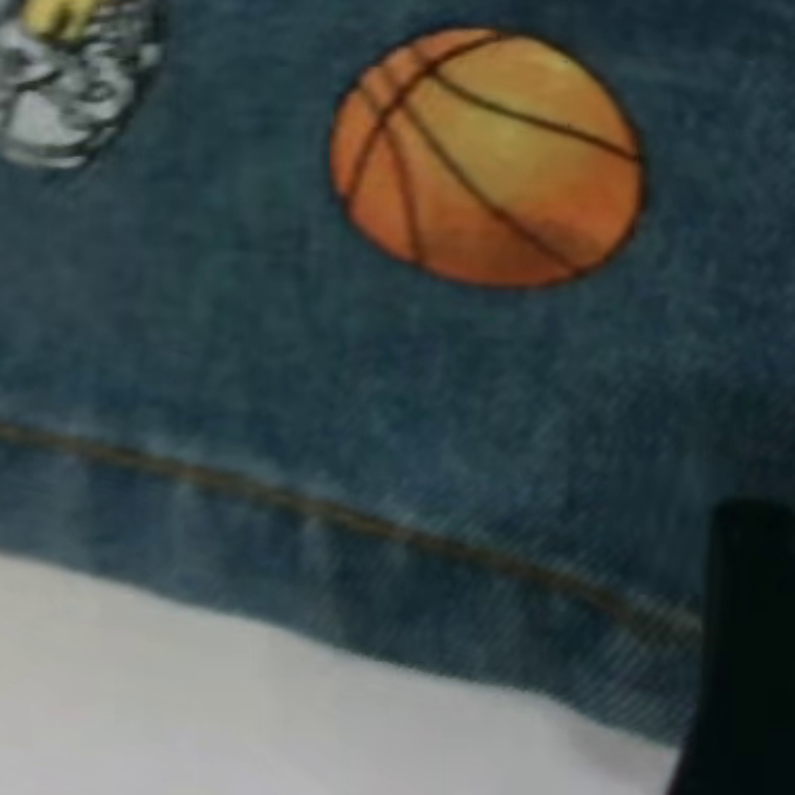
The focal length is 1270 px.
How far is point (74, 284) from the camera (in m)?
0.133
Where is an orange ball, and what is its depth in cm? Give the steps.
Pixel: (485, 159)
Opposite edges: (488, 30), (488, 284)
Apparent span = 284 - 30 = 254 px
Actual span ~ 2.4 cm
Distance = focal length * actual span / apparent span = 1270 * 2.4 / 254 = 12.0 cm
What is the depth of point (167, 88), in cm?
12.4
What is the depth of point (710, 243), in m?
0.119
